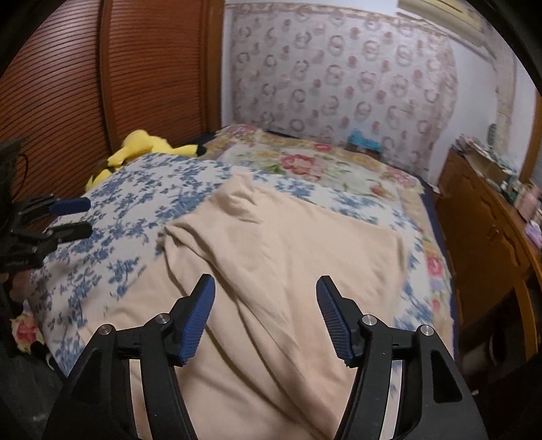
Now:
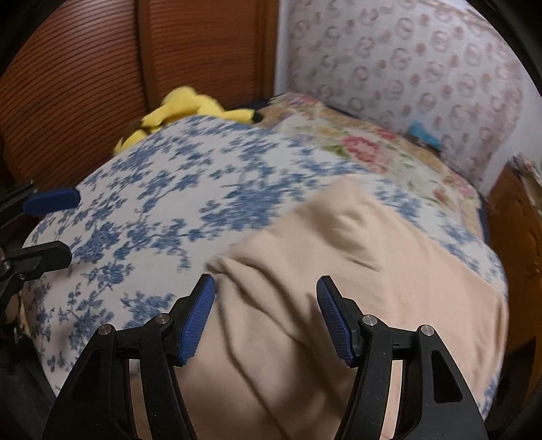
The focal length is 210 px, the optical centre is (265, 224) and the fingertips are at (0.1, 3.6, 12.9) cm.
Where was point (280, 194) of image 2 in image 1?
[204, 196]
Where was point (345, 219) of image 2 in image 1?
[235, 198]
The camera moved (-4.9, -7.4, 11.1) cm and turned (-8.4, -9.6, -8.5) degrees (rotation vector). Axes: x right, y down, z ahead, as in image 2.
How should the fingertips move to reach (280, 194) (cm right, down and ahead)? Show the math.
Match in image 1: (204, 196)
Lens distortion: small
Corrected for the turn = (204, 196) rotated by (8.4, 9.6, 8.5) degrees = (246, 159)
Disparity in y = 159 - 194 = -35 px
Pixels from centre = 159 - 224 = -65 px
Depth = (focal length × move down - pixels from centre × move ahead) / disparity = (210 × (-7.4) - (-65) × 11.1) / (-35) = (-1554 - (-721.5)) / (-35) = -832.5 / (-35) = 23.8 cm
Right of the camera ≈ 1.8 cm
Down from the camera ≈ -3.5 cm
Offset = (right, down, depth) - fingertips = (1.8, -3.5, 23.8) - (0.1, 3.6, 12.9) = (1.7, -7.1, 10.9) cm
Between the fingers? no
